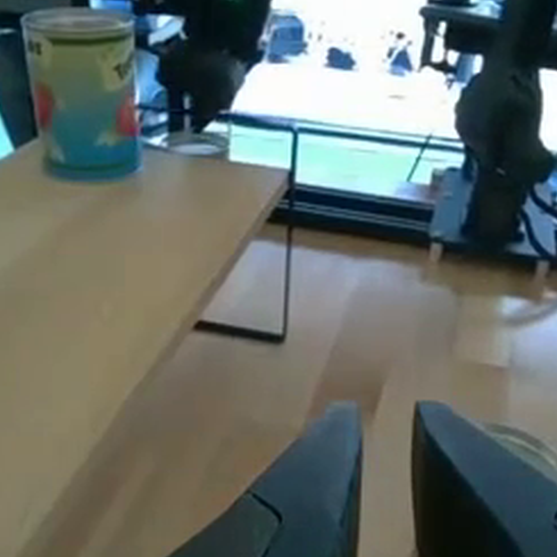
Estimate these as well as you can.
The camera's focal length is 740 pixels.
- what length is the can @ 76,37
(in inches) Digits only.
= 4.1
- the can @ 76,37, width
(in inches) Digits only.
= 2.5
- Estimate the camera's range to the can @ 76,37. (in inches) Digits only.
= 17.1
